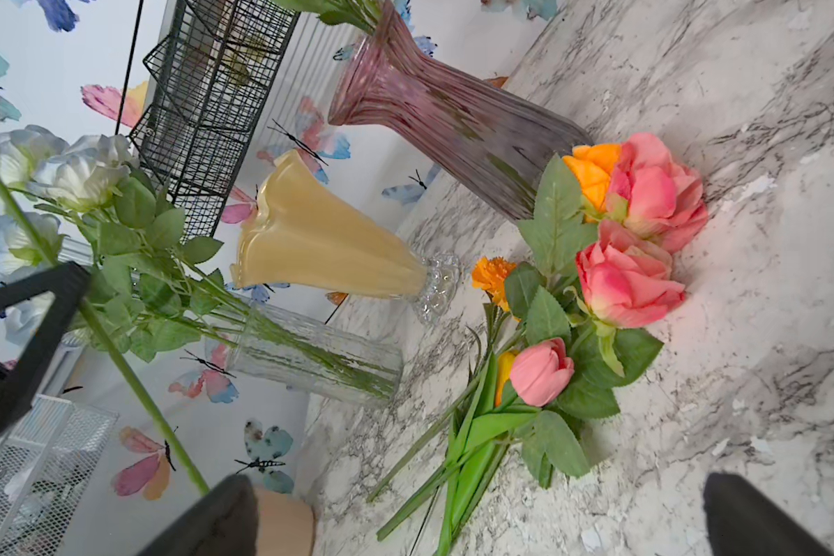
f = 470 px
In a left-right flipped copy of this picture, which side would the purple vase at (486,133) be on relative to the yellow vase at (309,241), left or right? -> left
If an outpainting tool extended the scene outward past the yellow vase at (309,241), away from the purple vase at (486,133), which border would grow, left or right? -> left
